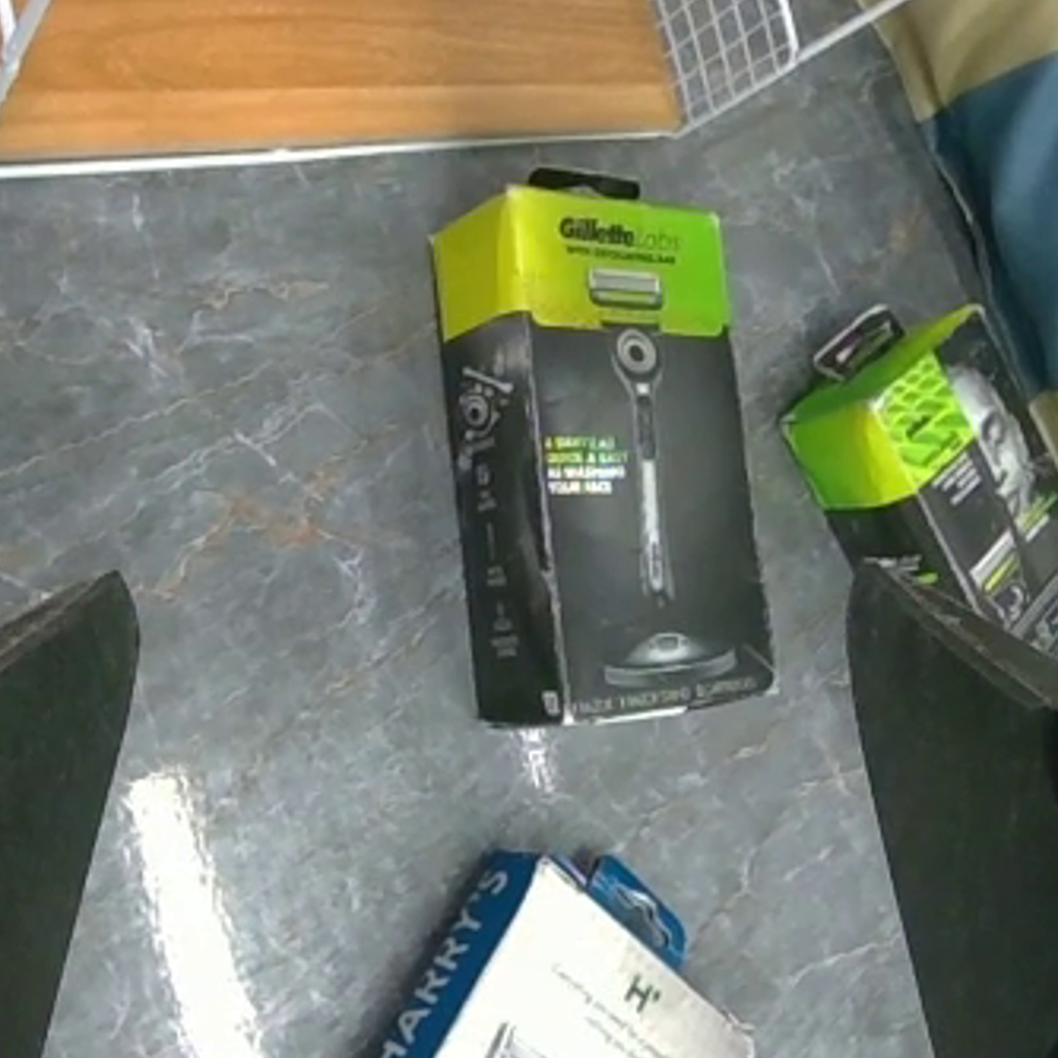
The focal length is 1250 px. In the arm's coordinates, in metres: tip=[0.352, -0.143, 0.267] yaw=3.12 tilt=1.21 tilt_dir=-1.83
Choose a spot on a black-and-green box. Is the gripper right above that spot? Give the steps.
Black-and-green box: at (616, 587)
Where the gripper would land: (34, 706)
Offset right in the image ~ 0.176 m
Offset up in the image ~ 0.043 m
Image right, in the arm's axes = (cos(yaw), sin(yaw)) = (cos(3.12), sin(3.12)) = (-1.000, 0.022)
Image up, in the arm's axes = (-sin(yaw), cos(yaw)) = (-0.022, -1.000)
Move = offset right * image right + offset up * image up = 0.176 * (-1.000, 0.022) + 0.043 * (-0.022, -1.000) = (-0.177, -0.039) m
New position = tip + move = (0.352, -0.143) + (-0.177, -0.039) = (0.175, -0.182) m
Distance to move = sqrt((-0.177)**2 + (-0.039)**2) = 0.181 m
Lined up (within 0.02 m)? 0.181 >= 0.02, so no
